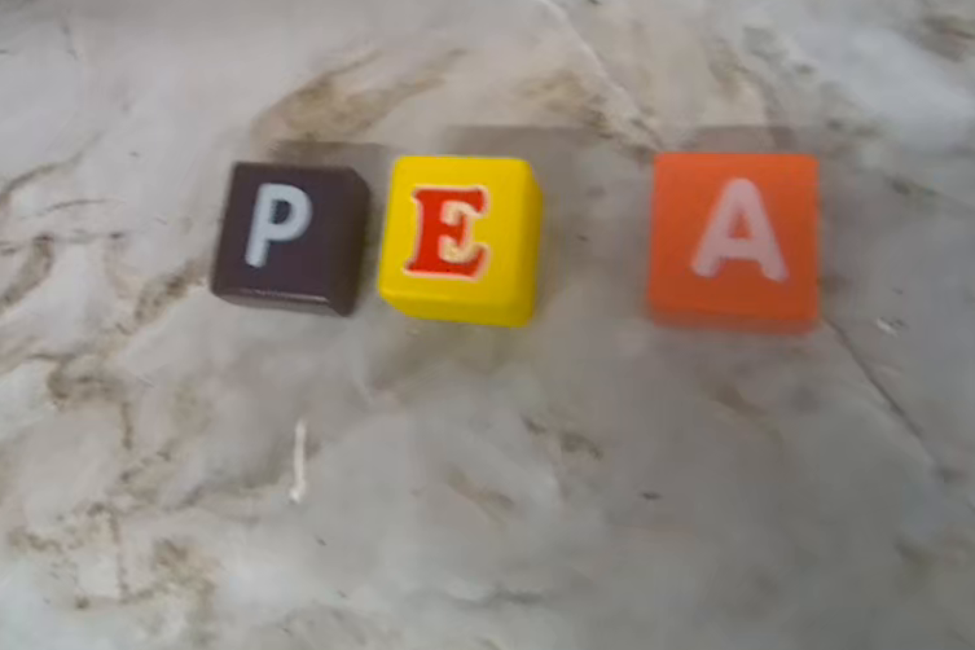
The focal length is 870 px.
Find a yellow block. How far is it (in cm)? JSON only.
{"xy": [461, 242], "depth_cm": 17.3}
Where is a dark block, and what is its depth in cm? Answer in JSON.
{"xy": [297, 210], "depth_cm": 19.2}
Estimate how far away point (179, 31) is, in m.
0.235
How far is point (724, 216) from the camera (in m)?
0.163
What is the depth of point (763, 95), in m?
0.182
